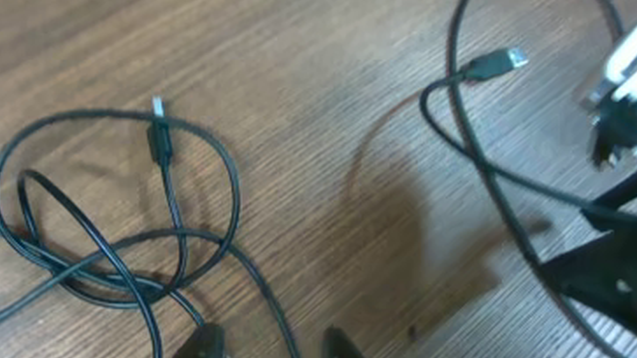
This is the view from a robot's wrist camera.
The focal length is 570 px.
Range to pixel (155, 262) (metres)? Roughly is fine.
0.26 metres.
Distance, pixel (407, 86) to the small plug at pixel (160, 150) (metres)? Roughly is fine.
0.15 metres.
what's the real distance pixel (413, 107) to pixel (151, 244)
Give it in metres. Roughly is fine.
0.16 metres.
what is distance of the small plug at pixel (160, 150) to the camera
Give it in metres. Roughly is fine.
0.26 metres.
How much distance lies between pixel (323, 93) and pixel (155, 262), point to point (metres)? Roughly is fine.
0.12 metres.
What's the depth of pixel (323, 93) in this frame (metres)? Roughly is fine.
0.31 metres.
